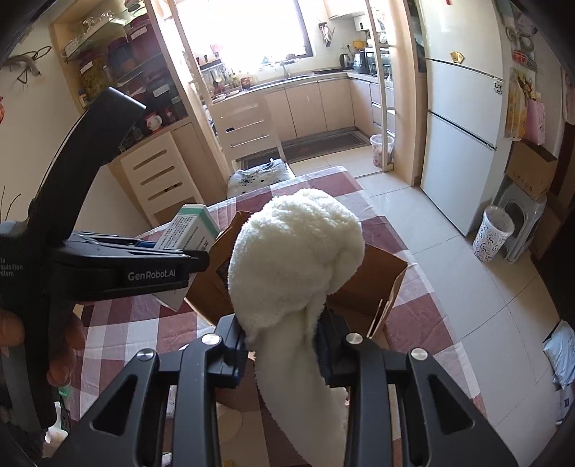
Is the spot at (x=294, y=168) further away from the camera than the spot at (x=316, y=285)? Yes
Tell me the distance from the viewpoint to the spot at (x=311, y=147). 2331 mm
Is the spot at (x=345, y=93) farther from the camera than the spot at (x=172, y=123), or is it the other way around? The spot at (x=345, y=93)
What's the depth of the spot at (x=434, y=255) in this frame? 1099 mm
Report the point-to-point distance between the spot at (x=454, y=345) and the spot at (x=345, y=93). 2636 mm
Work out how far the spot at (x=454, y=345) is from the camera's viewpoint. 239 mm
